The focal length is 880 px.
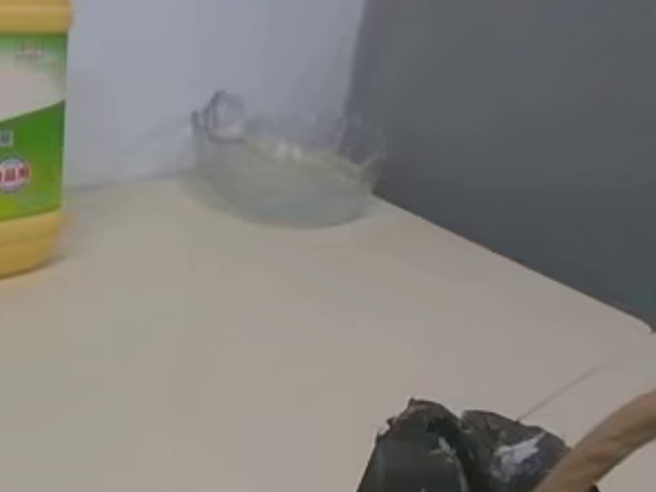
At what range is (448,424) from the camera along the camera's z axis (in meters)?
0.083

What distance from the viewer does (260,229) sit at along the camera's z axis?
27.56 inches

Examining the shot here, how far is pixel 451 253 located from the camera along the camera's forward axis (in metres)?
0.730

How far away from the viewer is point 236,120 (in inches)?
31.51

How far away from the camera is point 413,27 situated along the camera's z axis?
863 mm

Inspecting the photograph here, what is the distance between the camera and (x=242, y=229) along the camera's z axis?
2.274 ft
